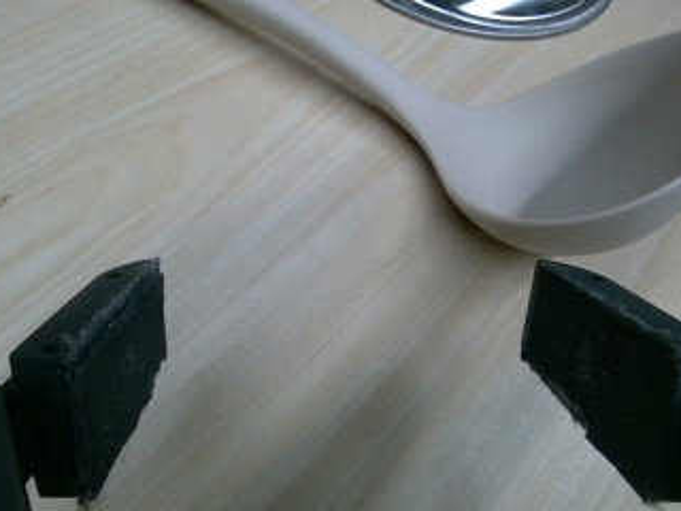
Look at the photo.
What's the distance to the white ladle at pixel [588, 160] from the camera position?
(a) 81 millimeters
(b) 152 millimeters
(b)
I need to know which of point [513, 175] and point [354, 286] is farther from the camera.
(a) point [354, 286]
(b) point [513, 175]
(b)
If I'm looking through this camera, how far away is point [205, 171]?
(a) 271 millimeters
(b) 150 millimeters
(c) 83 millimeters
(b)
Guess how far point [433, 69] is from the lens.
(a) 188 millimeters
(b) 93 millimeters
(a)
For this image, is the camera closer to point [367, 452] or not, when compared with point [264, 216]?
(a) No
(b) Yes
(b)
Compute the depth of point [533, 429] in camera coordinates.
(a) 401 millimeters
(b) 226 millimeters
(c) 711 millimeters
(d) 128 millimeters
(d)
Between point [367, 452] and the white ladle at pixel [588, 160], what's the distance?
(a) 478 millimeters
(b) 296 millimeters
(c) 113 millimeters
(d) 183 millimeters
(c)
